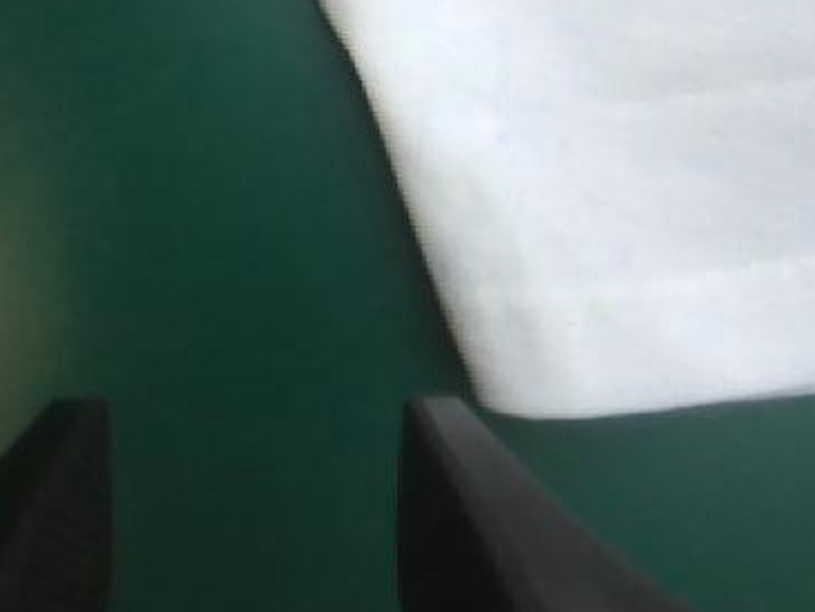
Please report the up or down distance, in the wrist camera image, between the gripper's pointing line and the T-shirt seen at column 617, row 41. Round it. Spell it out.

Three centimetres up.

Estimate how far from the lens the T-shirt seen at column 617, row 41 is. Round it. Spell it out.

Eighteen centimetres.

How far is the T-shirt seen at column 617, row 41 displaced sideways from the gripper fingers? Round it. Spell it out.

Six centimetres to the right.

